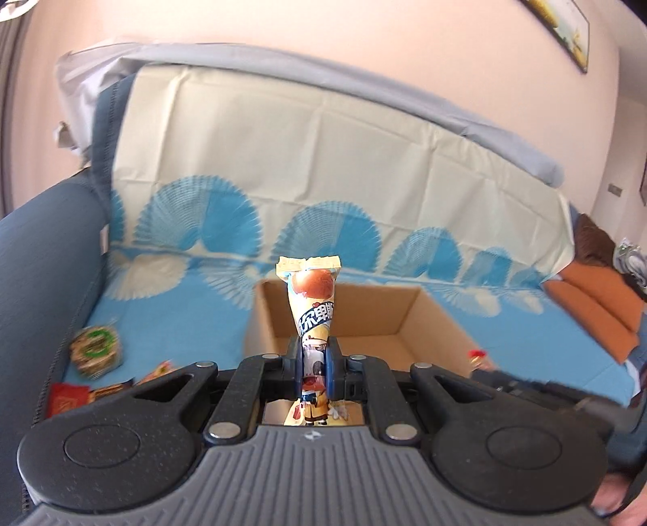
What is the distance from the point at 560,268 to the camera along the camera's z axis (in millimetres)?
1027

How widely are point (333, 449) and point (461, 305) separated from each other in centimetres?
80.2

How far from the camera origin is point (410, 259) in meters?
0.773

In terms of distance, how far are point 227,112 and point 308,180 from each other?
0.225 metres

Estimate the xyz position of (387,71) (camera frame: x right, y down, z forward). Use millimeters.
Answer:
(206, -562, 698)

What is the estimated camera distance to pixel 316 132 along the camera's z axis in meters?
0.594

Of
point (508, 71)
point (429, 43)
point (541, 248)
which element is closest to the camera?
point (429, 43)

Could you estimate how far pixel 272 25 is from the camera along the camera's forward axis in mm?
569

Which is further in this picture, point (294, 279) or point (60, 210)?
point (60, 210)

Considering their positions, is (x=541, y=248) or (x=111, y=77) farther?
(x=541, y=248)

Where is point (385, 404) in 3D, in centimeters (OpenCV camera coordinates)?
(1.8, 3.4, 7.0)

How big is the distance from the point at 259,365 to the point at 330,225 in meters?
0.590

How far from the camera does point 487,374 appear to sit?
22.4 cm

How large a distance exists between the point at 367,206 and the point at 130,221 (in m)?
0.521

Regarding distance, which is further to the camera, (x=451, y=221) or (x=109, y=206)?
(x=451, y=221)

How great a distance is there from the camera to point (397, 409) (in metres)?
0.067

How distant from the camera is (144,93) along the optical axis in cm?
44.9

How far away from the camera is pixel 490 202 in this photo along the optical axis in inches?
31.86

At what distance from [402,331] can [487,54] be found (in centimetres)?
99.9

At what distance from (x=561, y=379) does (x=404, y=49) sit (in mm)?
1000

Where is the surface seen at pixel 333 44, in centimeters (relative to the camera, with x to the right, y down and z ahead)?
(4.8, -59.8, 62.9)

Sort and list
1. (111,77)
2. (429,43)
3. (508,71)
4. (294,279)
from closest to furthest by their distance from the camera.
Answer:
(294,279), (111,77), (429,43), (508,71)

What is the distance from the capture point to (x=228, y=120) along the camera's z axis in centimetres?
52.7
